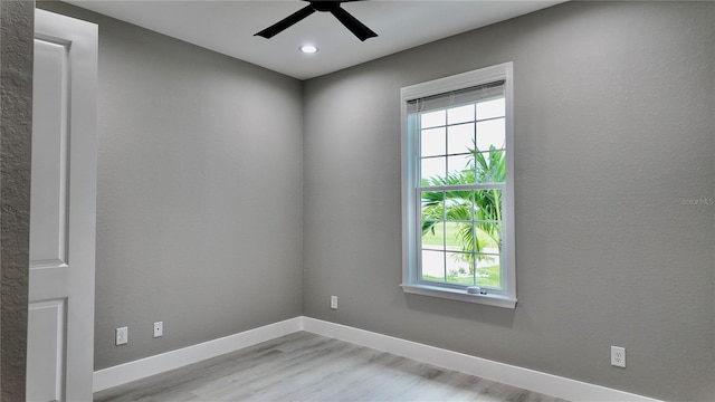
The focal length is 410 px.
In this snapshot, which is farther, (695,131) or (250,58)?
(250,58)

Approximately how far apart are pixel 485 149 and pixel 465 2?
3.46ft

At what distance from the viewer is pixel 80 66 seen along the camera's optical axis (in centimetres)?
216

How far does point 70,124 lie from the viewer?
7.00 ft

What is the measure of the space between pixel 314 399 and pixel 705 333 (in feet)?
7.63

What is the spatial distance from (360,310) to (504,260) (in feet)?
4.87

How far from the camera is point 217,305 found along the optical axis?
3.56 metres

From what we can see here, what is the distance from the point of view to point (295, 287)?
425cm

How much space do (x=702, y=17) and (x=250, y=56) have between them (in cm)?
325

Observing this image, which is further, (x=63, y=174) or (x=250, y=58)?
(x=250, y=58)

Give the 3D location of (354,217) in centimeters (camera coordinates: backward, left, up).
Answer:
(-390, 3, -16)

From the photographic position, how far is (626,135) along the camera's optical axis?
8.23ft

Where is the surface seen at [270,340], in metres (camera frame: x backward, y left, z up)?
(-3.93, 0.84, -1.35)

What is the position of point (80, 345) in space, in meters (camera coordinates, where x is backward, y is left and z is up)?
(-2.15, 1.47, -0.77)

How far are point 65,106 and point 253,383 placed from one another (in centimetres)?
213

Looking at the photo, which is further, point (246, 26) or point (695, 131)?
point (246, 26)

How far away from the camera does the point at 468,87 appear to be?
3.18 m

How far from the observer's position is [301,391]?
2.80 meters

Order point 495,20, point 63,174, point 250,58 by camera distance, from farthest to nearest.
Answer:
point 250,58 > point 495,20 > point 63,174

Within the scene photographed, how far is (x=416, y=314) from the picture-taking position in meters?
3.45

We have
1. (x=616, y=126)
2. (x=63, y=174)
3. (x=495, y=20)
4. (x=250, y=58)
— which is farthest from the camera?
(x=250, y=58)

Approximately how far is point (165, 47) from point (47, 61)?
51.7 inches

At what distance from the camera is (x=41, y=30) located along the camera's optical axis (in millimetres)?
2008
